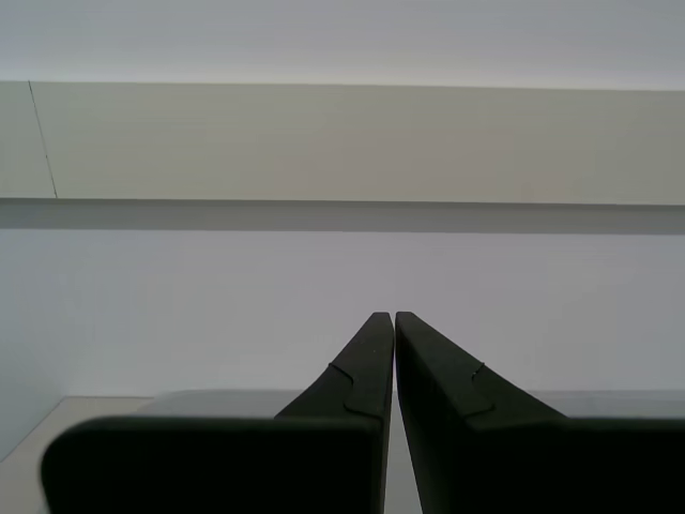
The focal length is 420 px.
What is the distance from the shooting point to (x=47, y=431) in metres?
0.540

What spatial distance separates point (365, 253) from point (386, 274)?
41mm

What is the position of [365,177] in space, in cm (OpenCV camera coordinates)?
(1.6, -9.2, 45.9)

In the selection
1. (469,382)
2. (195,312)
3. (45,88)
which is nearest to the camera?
(469,382)

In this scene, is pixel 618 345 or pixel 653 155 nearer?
pixel 653 155

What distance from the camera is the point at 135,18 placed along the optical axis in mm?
425

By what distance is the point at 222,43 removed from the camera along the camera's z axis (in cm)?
43.3

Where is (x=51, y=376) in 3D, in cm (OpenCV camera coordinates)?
(-42.8, 16.4, 59.6)

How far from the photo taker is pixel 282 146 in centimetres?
44.7

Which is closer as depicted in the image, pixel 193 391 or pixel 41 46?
pixel 41 46

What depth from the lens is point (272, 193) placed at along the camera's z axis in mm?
464

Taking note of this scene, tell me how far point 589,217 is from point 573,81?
16.7 centimetres

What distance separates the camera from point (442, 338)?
85 millimetres

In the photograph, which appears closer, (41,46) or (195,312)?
(41,46)

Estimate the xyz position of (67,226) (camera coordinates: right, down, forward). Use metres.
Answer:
(-0.353, -0.044, 0.520)

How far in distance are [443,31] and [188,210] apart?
0.353 m

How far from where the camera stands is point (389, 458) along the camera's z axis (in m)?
0.488

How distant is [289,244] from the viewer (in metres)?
0.531

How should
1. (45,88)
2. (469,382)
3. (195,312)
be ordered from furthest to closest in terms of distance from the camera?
1. (195,312)
2. (45,88)
3. (469,382)

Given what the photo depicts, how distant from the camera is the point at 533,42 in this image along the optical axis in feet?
1.423

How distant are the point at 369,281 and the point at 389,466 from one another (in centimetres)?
22.1

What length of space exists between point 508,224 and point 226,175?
34.3 cm

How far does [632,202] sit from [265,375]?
0.513m
